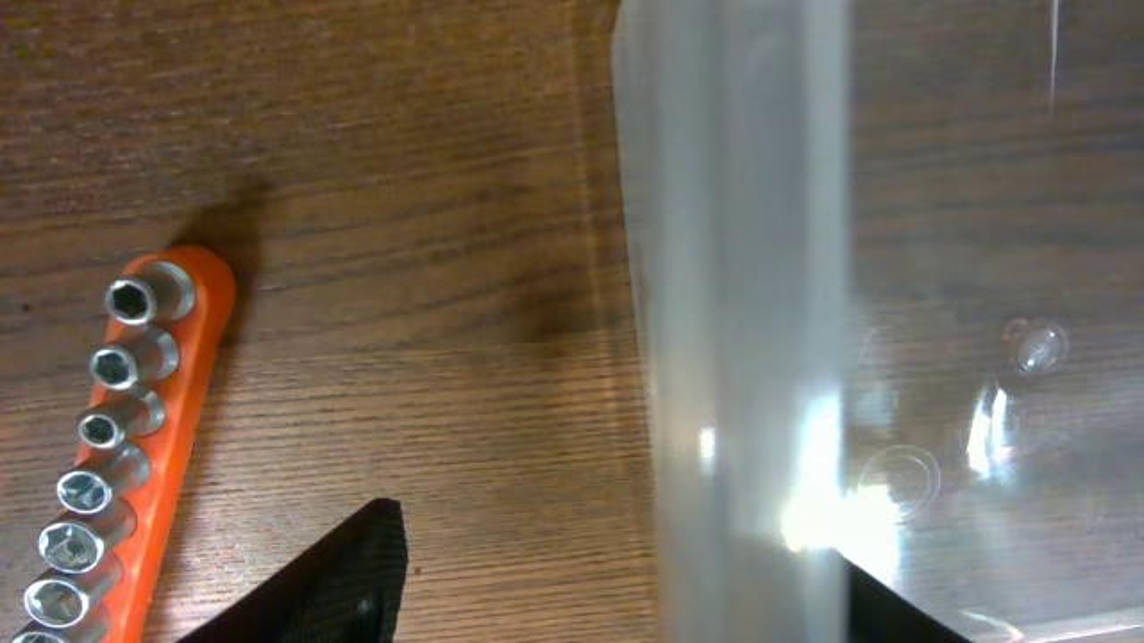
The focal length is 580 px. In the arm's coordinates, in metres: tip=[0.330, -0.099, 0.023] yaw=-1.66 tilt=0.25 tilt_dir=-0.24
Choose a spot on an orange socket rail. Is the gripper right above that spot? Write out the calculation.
Orange socket rail: pixel (197, 331)
Spot straight below the gripper: (564, 440)
Gap right in the image ~ -0.071 m
Gap up in the image ~ 0.028 m
Image right, in the arm's axes = (cos(yaw), sin(yaw)) = (cos(-1.66), sin(-1.66)) = (-0.089, -0.996)
Image up, in the arm's axes = (-sin(yaw), cos(yaw)) = (0.996, -0.089)
Move = gap right * image right + gap up * image up = -0.071 * (-0.089, -0.996) + 0.028 * (0.996, -0.089) = (0.034, 0.068) m
New position = tip + move = (0.330, -0.099) + (0.034, 0.068) = (0.364, -0.031) m
Length of the move = sqrt(0.034**2 + 0.068**2) = 0.076 m
Lined up (within 0.02 m)? 0.076 >= 0.02, so no
